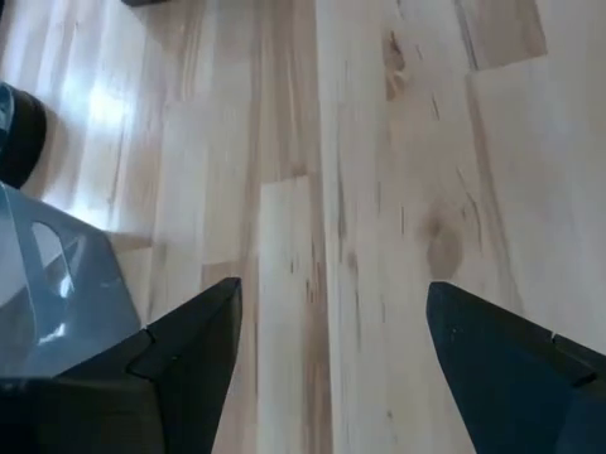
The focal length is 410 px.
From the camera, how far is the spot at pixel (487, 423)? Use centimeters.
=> 7.9 cm
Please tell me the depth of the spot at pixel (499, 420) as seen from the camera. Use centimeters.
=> 7.6 cm
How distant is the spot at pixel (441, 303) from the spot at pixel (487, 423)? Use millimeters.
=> 27 mm
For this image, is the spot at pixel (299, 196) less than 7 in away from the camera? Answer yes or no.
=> No
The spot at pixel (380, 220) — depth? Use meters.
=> 0.231 m
